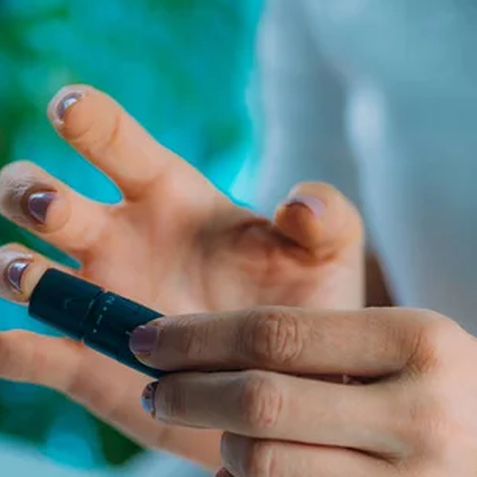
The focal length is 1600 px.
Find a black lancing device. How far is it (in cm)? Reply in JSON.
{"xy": [91, 315], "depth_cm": 52.6}
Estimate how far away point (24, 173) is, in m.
0.633
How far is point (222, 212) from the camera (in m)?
0.673
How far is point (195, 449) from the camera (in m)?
0.706
